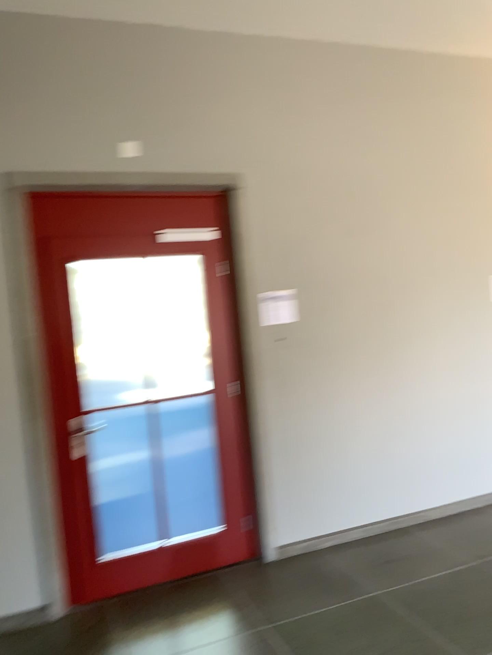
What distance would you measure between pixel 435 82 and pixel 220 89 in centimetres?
167

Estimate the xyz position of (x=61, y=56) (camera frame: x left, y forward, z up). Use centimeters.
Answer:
(103, 309, 149)

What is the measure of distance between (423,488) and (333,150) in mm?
2458

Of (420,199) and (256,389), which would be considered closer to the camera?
(256,389)

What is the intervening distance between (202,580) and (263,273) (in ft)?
6.24

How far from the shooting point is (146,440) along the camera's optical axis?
330 cm

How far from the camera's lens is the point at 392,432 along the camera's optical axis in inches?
151

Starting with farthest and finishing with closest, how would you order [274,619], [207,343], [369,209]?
1. [369,209]
2. [207,343]
3. [274,619]

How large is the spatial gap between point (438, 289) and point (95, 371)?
2459 millimetres

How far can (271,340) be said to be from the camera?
3.53m

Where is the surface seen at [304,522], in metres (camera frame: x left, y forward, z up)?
(-0.39, 3.59, -1.32)

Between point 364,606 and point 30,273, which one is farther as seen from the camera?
point 30,273

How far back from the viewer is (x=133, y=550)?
3264mm

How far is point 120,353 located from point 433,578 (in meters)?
2.18

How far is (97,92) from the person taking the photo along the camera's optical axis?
10.4 feet

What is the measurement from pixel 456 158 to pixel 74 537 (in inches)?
143

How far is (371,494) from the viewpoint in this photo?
149 inches

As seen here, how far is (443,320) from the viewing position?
3973mm

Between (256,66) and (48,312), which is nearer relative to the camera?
(48,312)

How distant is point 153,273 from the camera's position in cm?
334

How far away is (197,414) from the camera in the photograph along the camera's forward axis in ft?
11.2

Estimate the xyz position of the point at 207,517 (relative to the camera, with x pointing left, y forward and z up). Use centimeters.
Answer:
(23, 344, -124)

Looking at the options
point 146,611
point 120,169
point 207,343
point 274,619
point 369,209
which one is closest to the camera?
point 274,619
